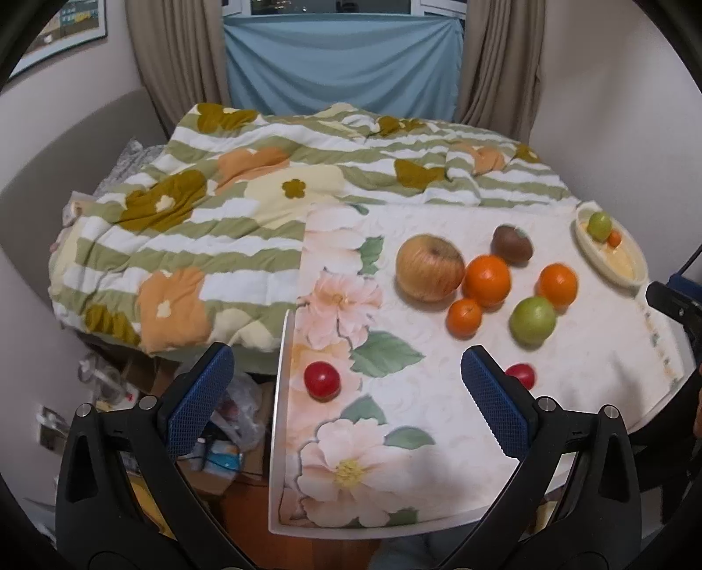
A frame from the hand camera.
For this image, is pixel x=294, y=109 less than 99 inches away from the camera? Write 1 for yes and 0 for no.
Answer: 1
Pixel x=535, y=279 further away than pixel x=252, y=236? Write 1 for yes and 0 for no.
Answer: 0
Which is farther away in this picture, pixel x=543, y=253 or pixel x=289, y=213?
Answer: pixel x=289, y=213
How far is pixel x=405, y=181 from where the picture was taken? (in inches)
Answer: 29.3
how far away is pixel x=419, y=183 from the camera in this shot
(in inches)
Answer: 29.0
How far off is pixel x=252, y=236 from pixel x=294, y=109? (in inches)
Answer: 42.6
